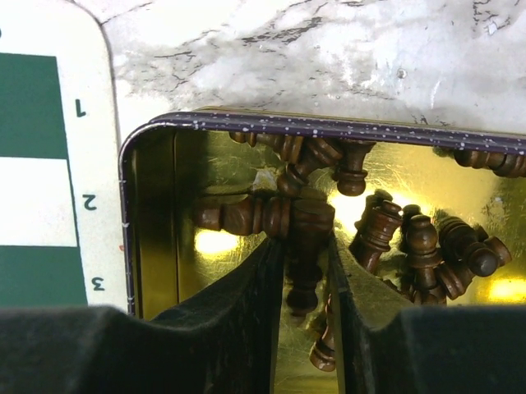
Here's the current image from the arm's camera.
sideways move needed to align with the board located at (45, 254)? Answer in cm. Use signs: + is right. -10.9
Looking at this photo, what's the depth of the board? Answer in cm. 14.8
